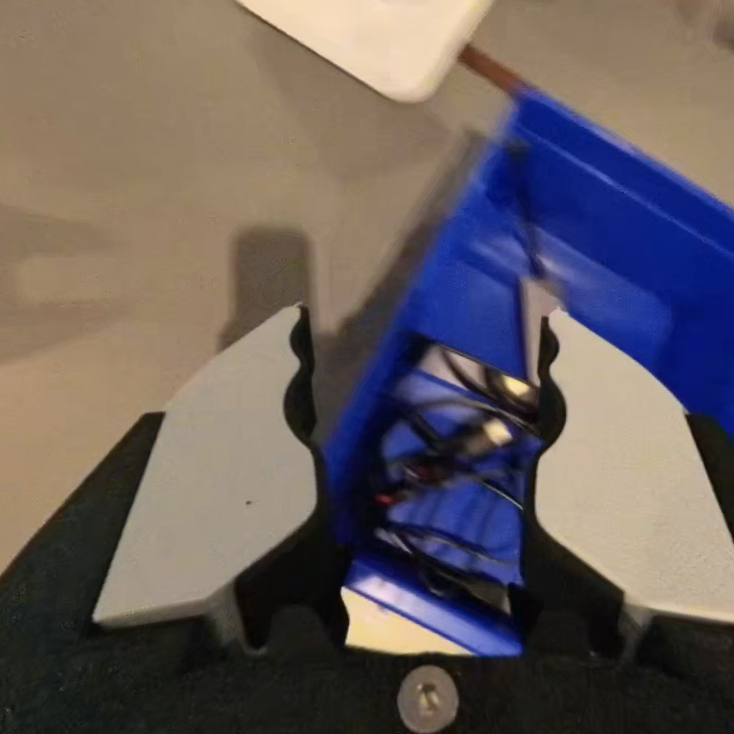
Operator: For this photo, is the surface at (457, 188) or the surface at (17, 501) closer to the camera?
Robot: surface at (17, 501)
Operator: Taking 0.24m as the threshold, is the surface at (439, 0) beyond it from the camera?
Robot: yes
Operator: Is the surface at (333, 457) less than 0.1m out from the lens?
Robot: no
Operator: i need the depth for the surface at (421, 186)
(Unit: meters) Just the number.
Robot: 0.373
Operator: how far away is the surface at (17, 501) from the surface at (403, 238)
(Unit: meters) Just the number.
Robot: 0.288
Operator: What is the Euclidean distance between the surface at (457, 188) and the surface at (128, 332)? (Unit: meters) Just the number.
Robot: 0.250
